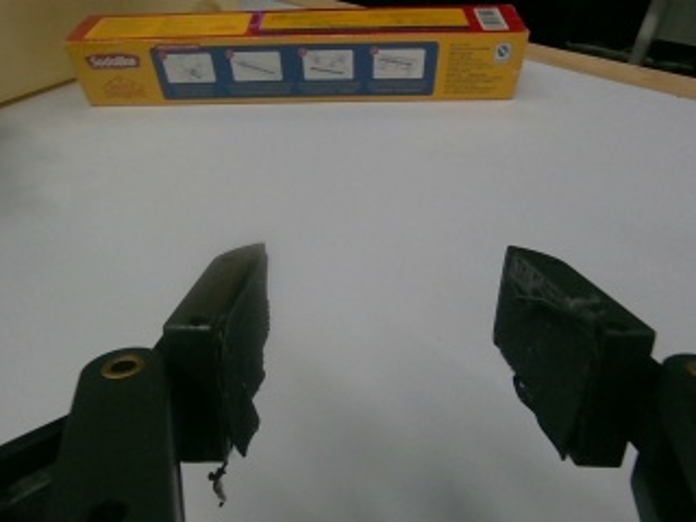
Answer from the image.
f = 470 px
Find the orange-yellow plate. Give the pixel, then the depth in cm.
No orange-yellow plate in view
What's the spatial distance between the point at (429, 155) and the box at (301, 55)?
Around 12.1 centimeters
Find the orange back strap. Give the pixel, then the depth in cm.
Orange back strap not found
